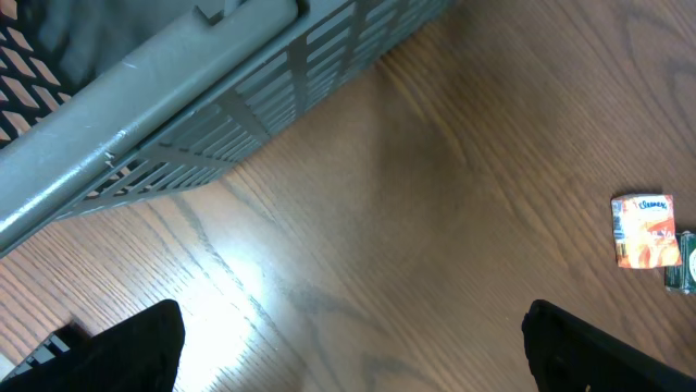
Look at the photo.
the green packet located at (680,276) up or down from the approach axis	down
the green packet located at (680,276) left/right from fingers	35 centimeters to the right
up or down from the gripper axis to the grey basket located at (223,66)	up
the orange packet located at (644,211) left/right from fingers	30 centimeters to the right
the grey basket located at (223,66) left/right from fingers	4 centimeters to the left
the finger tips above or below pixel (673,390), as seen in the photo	above
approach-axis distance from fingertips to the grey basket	5 centimeters
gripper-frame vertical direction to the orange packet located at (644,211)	down
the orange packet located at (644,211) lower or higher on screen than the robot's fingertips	higher
